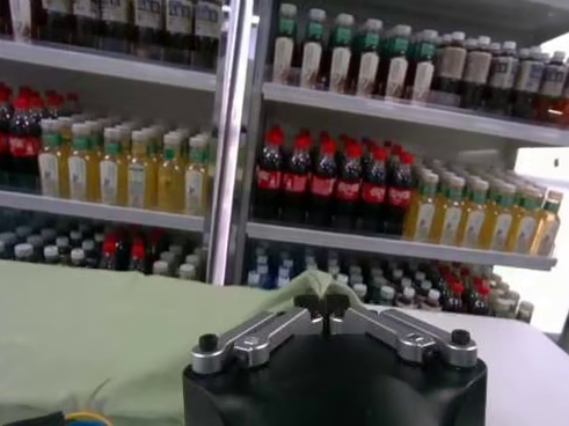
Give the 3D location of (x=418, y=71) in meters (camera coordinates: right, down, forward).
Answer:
(0.344, -0.362, 0.959)

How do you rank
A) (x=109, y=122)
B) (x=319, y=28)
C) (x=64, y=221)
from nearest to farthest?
(x=319, y=28) < (x=109, y=122) < (x=64, y=221)

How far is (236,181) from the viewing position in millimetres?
892

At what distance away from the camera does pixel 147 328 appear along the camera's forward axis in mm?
394

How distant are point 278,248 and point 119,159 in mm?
533

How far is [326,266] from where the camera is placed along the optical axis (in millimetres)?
1160

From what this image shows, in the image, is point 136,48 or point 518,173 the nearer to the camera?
point 136,48

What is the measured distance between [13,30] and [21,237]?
21.31 inches

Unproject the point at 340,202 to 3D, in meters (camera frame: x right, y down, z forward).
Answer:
(0.149, -0.029, 1.013)

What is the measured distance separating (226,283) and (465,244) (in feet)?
2.145

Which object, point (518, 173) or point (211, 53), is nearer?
point (211, 53)

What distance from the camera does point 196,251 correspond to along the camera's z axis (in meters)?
1.160

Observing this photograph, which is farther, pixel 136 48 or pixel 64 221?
pixel 64 221

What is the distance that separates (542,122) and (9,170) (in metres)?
1.411

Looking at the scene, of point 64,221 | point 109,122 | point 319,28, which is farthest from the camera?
point 64,221

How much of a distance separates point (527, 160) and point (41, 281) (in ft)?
4.806

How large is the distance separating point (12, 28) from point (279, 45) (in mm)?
643

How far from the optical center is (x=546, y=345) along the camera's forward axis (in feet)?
1.478

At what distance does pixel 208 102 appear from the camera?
51.54 inches

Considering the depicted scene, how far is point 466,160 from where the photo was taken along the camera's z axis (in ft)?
4.370

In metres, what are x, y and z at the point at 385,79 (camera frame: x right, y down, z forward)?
(0.264, -0.348, 0.986)

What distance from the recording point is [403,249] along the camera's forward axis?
101.0 cm

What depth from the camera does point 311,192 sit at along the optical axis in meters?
1.013
